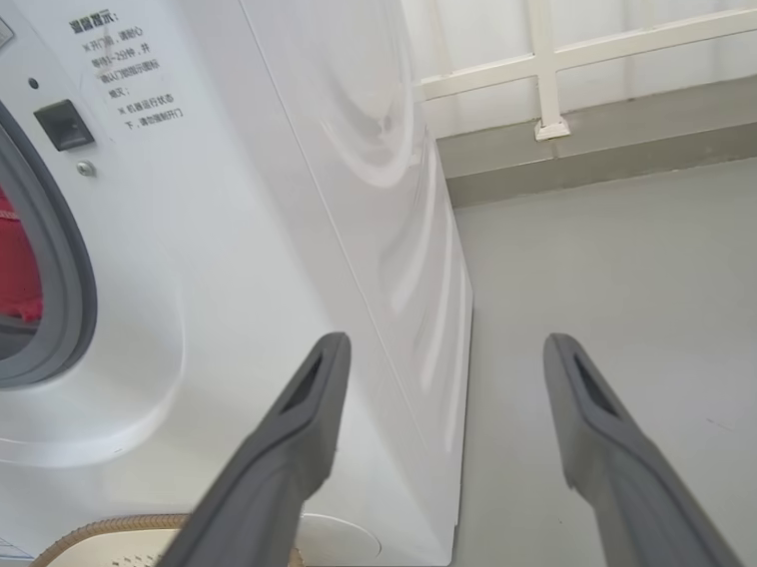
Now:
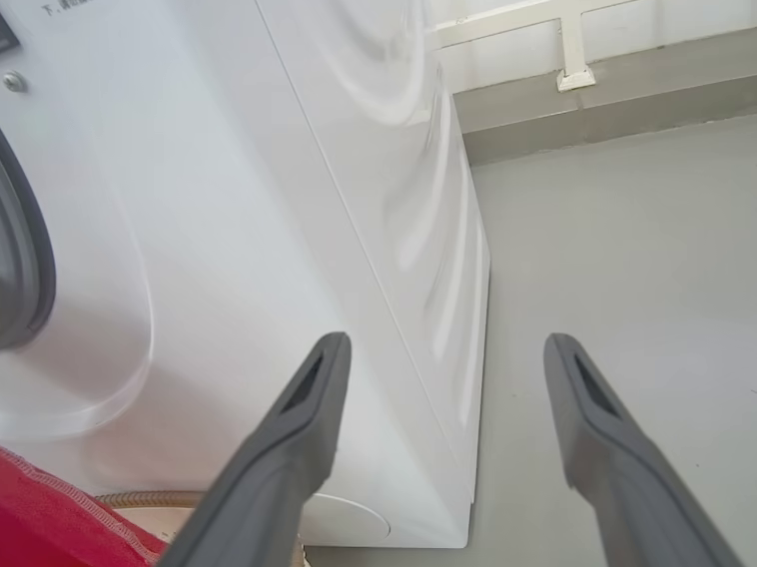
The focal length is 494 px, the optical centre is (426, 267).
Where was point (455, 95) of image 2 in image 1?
[440, 141]
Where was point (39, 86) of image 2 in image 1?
[106, 172]
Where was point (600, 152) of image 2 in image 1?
[576, 197]
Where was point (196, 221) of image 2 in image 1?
[229, 278]
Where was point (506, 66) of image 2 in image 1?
[489, 116]
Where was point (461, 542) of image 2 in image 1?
[446, 560]
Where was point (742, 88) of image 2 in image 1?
[704, 140]
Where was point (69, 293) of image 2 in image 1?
[107, 328]
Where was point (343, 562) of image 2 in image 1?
out of view
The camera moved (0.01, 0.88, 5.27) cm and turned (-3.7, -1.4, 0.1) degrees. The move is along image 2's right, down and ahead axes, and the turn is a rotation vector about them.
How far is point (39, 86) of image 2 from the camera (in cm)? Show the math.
Match in image 1: (106, 172)
Lens distortion: too large to triangulate
Depth ≈ 19.5 cm
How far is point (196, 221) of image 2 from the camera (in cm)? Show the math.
Match in image 1: (229, 278)
Lens distortion: small
Without the rotation = (229, 278) rotated by (3.7, 1.4, -0.1) degrees = (243, 246)
Shift in x = 243 − 196 = 47 px
Pixels from centre = 243 − 426 = -183 px
Depth = (focal length × move right − pixels from centre × move ahead) ÷ shift = (494 × 0.01 − (-183) × 5.27) ÷ 47 = (4.94 − (-964.41)) ÷ 47 = 969.35 ÷ 47 = 20.6 cm
